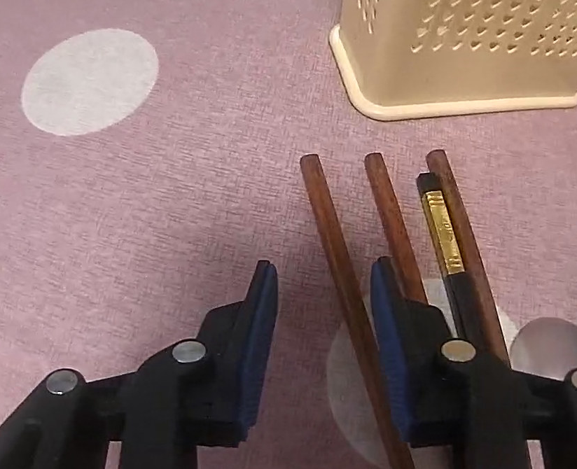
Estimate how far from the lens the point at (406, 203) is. 0.155 meters
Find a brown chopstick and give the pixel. (335, 246)
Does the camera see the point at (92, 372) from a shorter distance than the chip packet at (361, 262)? This photo doesn't show any chip packet.
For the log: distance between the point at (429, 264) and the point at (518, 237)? 0.041 meters
